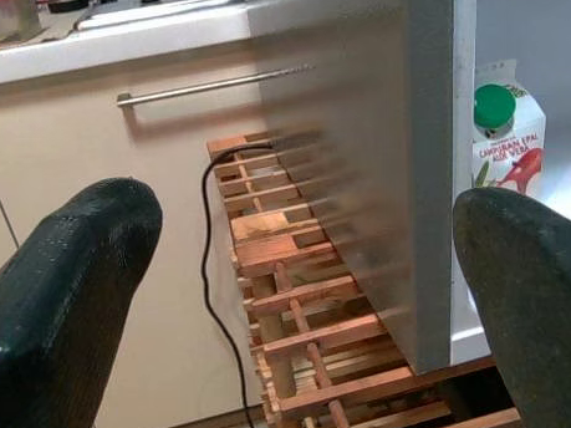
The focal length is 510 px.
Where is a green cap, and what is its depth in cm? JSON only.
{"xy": [494, 101], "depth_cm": 33.6}
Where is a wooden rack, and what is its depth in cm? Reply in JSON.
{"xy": [341, 391], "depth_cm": 31.3}
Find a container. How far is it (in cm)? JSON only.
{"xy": [1, 9], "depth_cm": 62.0}
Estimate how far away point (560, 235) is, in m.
0.073
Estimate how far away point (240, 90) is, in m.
0.677
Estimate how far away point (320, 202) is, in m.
0.457
